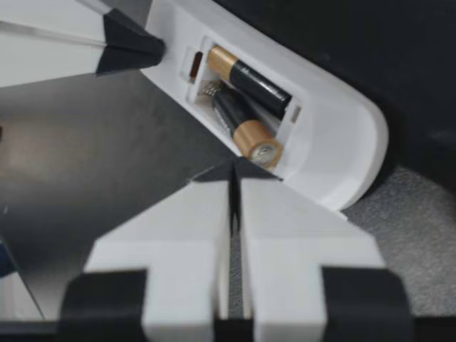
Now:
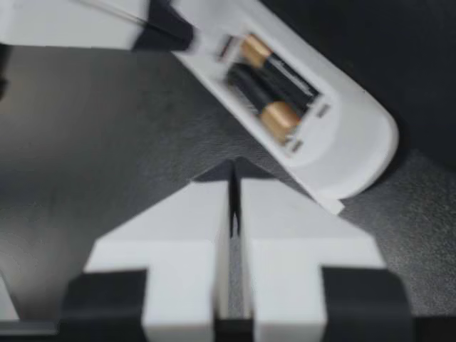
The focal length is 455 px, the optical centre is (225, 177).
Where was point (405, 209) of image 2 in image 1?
[415, 212]
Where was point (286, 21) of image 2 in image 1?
[256, 24]
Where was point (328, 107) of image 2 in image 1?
[299, 109]
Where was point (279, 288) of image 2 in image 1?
moved
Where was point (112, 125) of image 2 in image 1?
[121, 164]
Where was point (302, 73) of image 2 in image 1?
[268, 76]
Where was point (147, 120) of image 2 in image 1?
[149, 154]
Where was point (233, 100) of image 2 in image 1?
[210, 119]
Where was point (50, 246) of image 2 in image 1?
hidden
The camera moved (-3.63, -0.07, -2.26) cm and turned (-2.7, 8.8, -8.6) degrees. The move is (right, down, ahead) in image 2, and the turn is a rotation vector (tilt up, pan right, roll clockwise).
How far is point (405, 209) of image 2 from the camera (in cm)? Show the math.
In image 1: (415, 212)
Lens distortion: small
Corrected for the turn = (415, 212) rotated by (2.7, -8.8, 8.6) degrees = (332, 211)
Shift in x = 332 − 405 = -73 px
Pixels from centre = 332 − 225 = 107 px
Depth = (focal length × move right − pixels from centre × move ahead) / shift = (455 × (-3.63) − 107 × (-2.26)) / (-73) = (-1651.65 − (-241.82)) / (-73) = -1409.83 / (-73) = 19.3 cm
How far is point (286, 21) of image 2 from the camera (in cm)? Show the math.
In image 1: (256, 24)
Lens distortion: small
Corrected for the turn = (256, 24) rotated by (2.7, -8.8, 8.6) degrees = (211, 1)
Shift in x = 211 − 286 = -75 px
Pixels from centre = 211 − 225 = -14 px
Depth = (focal length × move right − pixels from centre × move ahead) / shift = (455 × (-3.63) − (-14) × (-2.26)) / (-75) = (-1651.65 − 31.64) / (-75) = -1683.29 / (-75) = 22.4 cm
